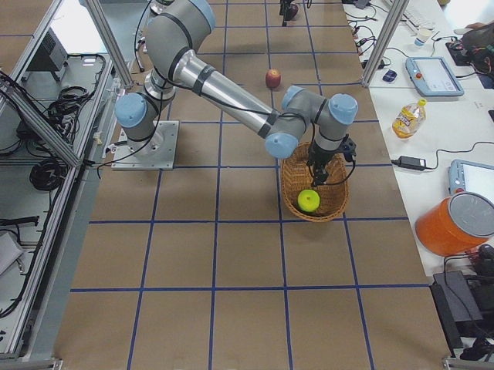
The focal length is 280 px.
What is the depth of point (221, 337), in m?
0.876
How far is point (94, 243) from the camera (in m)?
1.024
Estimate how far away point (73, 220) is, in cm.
194.1
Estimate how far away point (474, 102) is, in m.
1.452
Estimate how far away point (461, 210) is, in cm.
93.6
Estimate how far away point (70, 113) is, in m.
2.177
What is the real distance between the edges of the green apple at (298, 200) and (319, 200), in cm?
7.8
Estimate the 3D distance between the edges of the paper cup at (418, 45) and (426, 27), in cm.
11.5
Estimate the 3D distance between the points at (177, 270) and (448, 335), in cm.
87.6
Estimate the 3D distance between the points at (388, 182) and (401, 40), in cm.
108.8
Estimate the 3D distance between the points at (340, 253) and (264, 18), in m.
1.426
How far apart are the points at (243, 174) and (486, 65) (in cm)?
170.4
